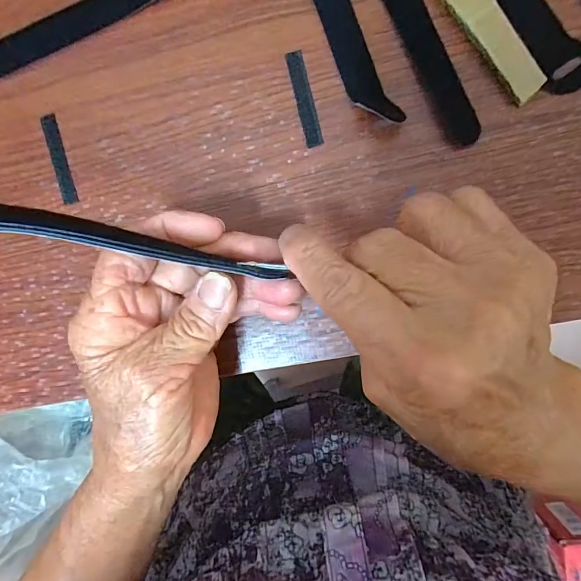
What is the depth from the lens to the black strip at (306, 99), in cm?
22.6
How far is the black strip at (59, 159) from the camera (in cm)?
24.2
